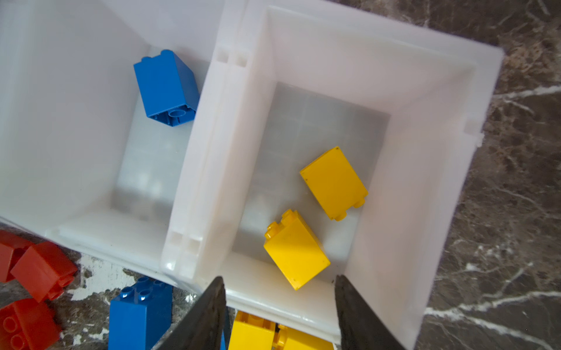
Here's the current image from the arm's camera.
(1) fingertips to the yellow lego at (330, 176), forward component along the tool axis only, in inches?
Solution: 2.4 inches
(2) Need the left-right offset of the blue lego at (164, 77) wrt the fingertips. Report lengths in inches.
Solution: Left: 3.2 inches
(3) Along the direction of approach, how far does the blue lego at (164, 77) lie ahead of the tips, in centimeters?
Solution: 9.8 centimeters
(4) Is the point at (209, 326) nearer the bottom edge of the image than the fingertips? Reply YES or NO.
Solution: YES
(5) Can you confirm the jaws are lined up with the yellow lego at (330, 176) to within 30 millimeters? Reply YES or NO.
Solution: NO
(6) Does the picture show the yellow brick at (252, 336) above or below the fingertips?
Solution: Below
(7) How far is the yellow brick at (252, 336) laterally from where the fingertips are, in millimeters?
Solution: Left: 19 millimeters
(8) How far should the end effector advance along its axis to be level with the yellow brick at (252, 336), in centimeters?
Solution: 1.9 centimeters
